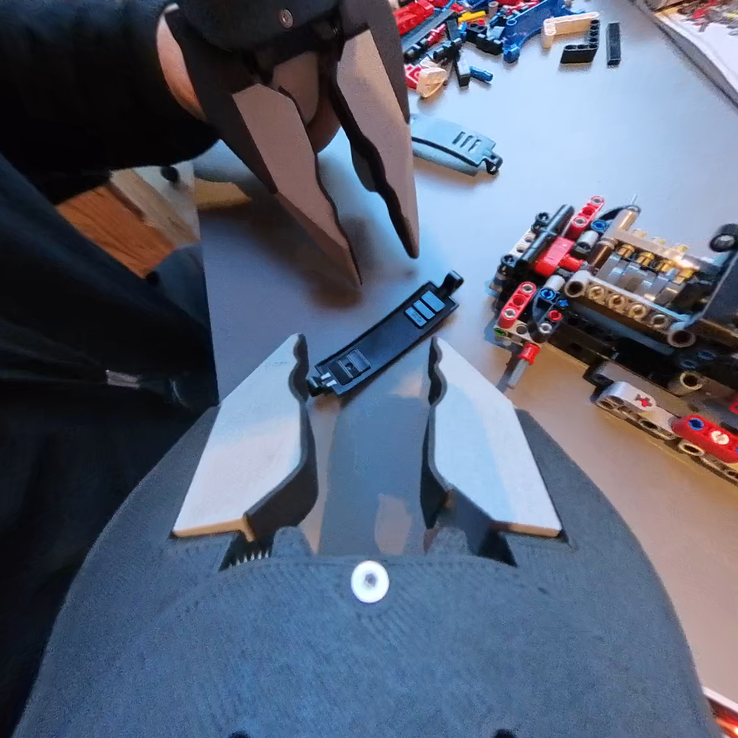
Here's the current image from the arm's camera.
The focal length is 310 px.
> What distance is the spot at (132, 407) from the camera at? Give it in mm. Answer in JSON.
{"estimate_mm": 159}
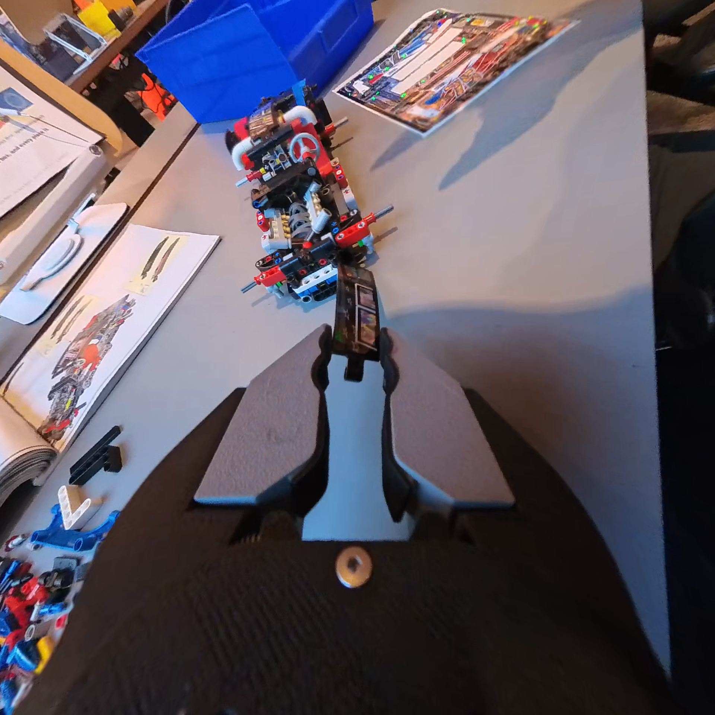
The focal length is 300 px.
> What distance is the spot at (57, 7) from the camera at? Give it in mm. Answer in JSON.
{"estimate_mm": 1295}
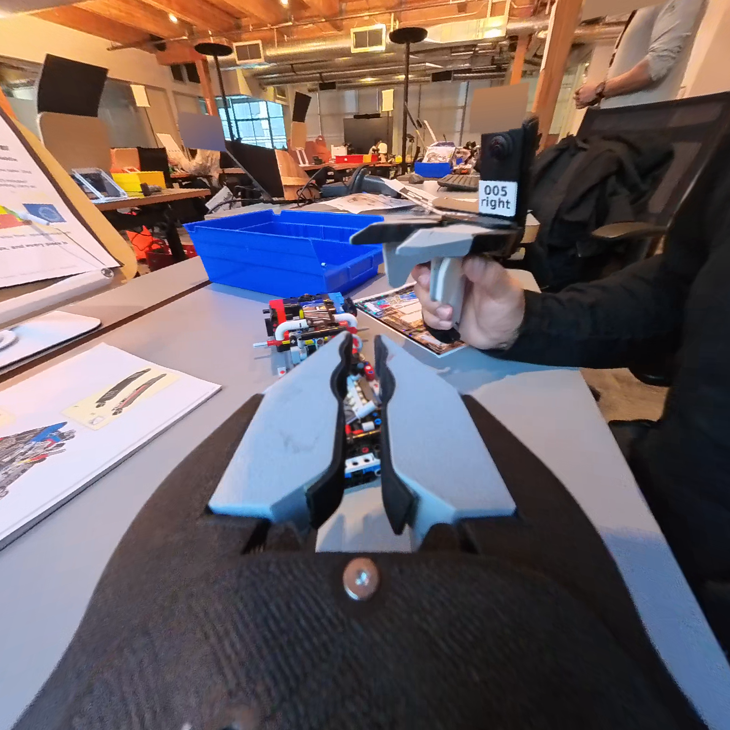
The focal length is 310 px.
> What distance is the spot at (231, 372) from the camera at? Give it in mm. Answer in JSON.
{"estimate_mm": 330}
